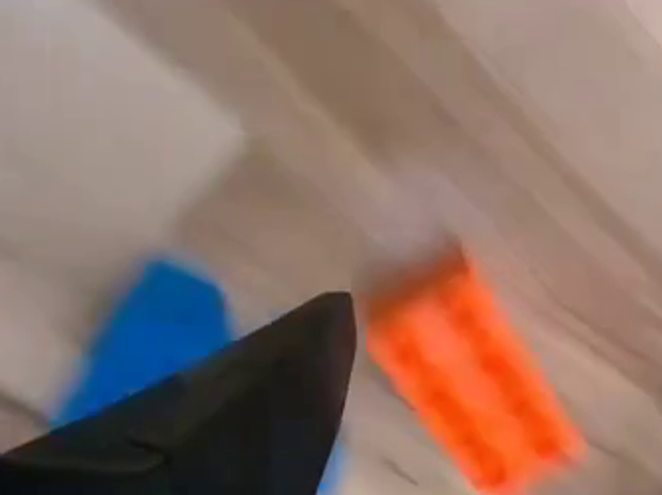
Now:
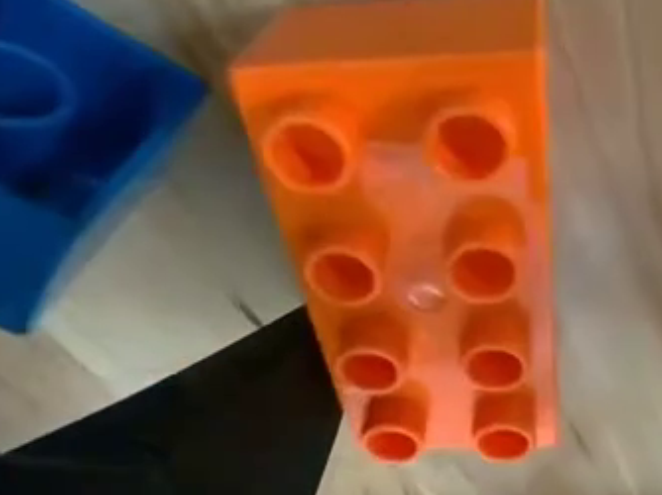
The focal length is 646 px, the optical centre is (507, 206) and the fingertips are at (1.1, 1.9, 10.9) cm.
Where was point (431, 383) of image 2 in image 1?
[499, 445]
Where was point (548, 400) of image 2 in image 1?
[566, 430]
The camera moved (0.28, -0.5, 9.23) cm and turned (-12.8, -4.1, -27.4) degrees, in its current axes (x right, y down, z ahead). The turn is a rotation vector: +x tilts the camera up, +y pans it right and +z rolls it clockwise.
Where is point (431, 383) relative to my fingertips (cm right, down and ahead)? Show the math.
In image 1: (499, 445)
Lens distortion: small
Without the rotation = (499, 445) rotated by (12.8, 4.1, 27.4) degrees = (473, 278)
Parallax in y = 278 - 383 = -105 px
Pixels from centre = 278 - 206 = 72 px
Depth = (focal length · move down - pixels from centre · move ahead) / parallax = (646 · (-0.5) - 72 · 9.23) / (-105) = (-323 - 664.56) / (-105) = -987.56 / (-105) = 9.4 cm
Right of the camera = (x - centre x) · depth / focal length = (431 - 507) · 9.4 / 646 = -1.1 cm
Down from the camera = (y - centre y) · depth / focal length = (383 - 206) · 9.4 / 646 = 2.6 cm
Offset = (right, down, depth) - fingertips = (-1.1, 2.6, 9.4) - (1.1, 1.9, 10.9) = (-2.2, 0.7, -1.5) cm
Would closing now pinch that exact spot? maybe
